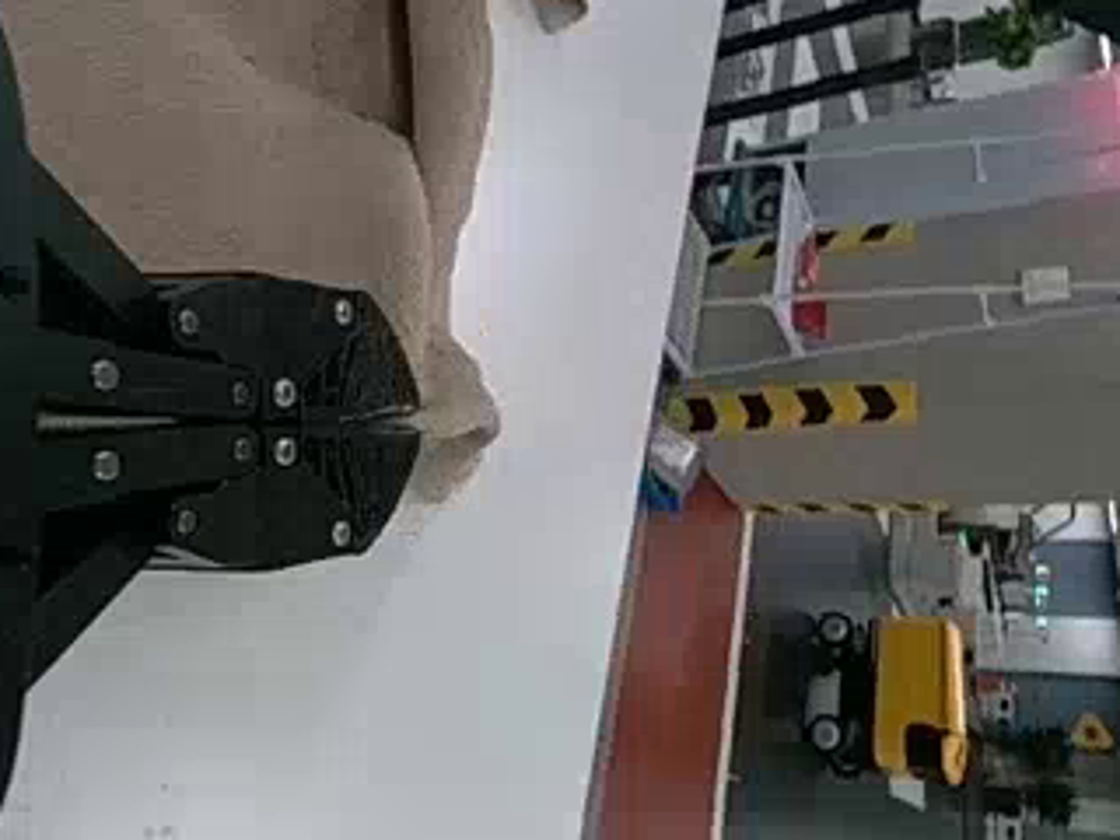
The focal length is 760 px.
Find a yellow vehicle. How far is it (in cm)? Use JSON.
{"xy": [887, 694], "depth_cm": 373.7}
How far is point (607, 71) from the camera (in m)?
0.562
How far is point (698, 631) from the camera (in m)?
2.687
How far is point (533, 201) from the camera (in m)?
0.462
